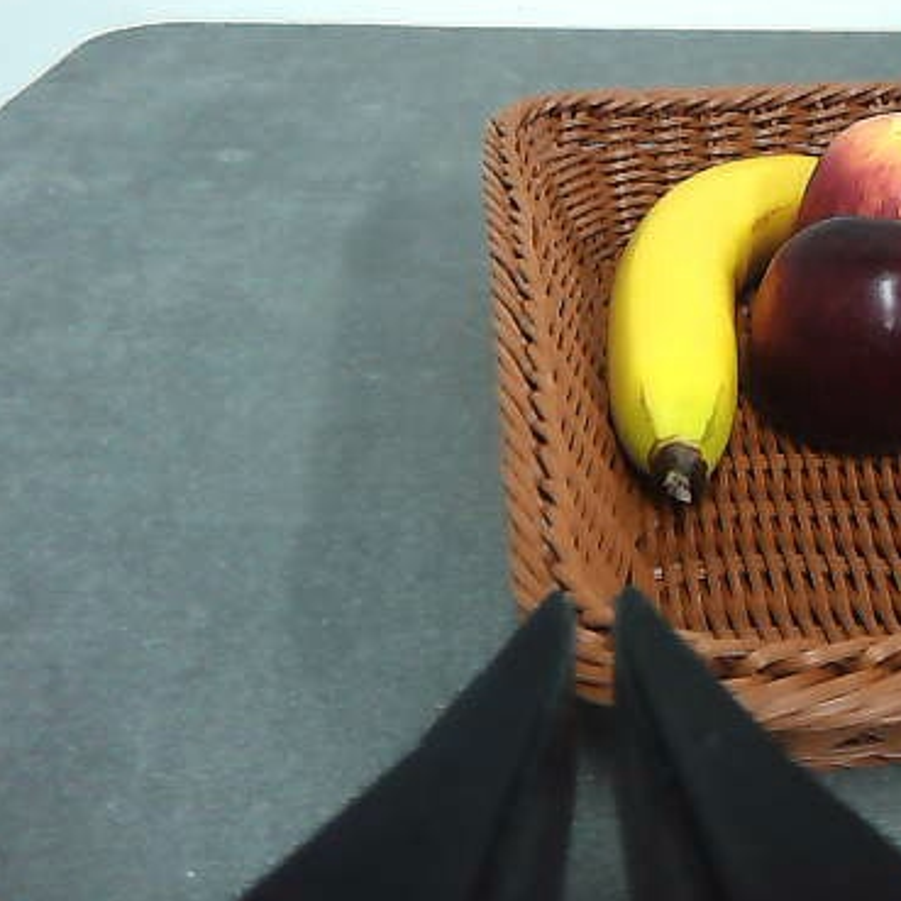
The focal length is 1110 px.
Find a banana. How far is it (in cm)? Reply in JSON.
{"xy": [709, 235], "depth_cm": 35.3}
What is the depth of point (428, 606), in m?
0.28
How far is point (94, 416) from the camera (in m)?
0.35
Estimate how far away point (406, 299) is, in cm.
41.7
